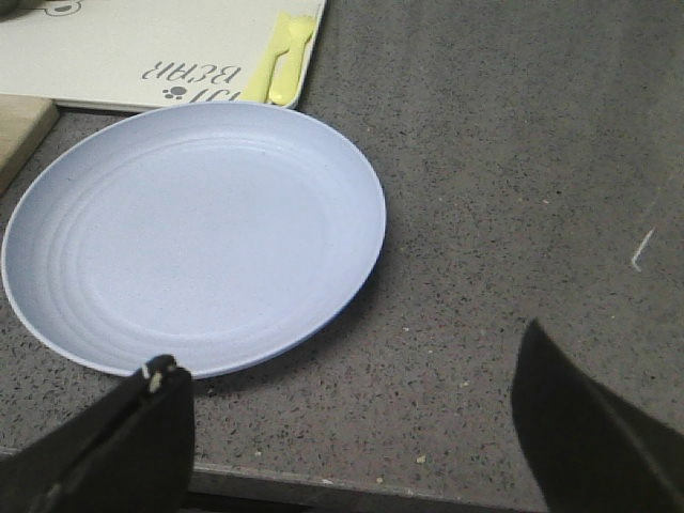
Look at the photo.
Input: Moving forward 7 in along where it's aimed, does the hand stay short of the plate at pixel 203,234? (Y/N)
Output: Y.
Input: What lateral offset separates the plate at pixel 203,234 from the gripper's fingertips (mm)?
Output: 95 mm left.
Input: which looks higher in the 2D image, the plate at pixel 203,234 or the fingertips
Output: The plate at pixel 203,234.
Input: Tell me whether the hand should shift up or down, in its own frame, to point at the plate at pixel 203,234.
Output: Down.
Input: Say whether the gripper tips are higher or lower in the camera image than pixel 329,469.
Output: Higher.
